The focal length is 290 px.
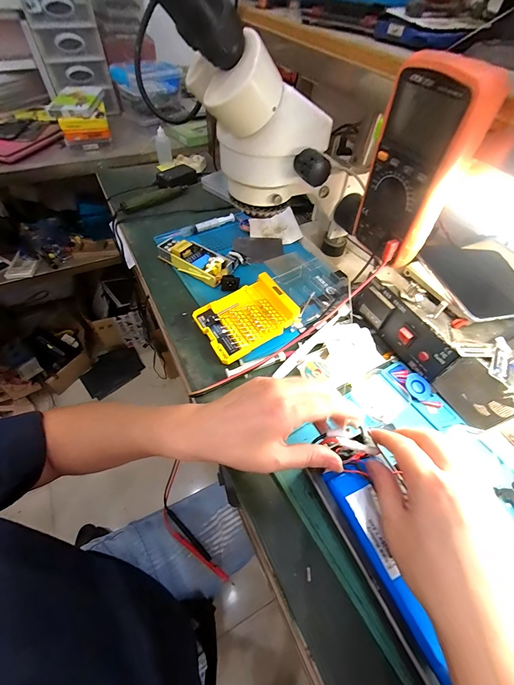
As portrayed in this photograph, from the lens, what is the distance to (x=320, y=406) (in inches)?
9.74

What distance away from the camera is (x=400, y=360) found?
42.9 cm

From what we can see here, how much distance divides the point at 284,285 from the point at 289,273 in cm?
2.8

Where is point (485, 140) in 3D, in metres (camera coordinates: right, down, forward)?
(0.203, -0.179, 0.258)

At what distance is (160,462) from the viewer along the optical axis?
1000mm

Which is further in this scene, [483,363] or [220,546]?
[220,546]

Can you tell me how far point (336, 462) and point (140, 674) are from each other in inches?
10.55

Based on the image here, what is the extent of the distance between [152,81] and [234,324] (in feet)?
2.62

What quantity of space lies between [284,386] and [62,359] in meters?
1.19

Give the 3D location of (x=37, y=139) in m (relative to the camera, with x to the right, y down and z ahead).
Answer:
(-0.535, -0.496, 0.710)

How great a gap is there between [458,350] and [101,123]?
35.10 inches

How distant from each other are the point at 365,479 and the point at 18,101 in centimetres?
120.3

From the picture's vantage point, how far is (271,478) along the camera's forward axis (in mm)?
327

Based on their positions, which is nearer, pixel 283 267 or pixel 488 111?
pixel 488 111

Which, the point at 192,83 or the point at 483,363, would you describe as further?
the point at 483,363

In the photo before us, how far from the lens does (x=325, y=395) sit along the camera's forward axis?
26.0 centimetres

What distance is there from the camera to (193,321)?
18.06 inches

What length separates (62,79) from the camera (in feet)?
2.59

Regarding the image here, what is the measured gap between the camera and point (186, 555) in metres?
0.48

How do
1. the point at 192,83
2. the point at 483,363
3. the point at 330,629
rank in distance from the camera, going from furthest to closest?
the point at 483,363
the point at 192,83
the point at 330,629

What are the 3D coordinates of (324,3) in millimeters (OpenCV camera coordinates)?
(87, -440, 377)

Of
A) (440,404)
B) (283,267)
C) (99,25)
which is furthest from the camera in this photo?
(99,25)

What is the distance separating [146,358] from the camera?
1278 mm
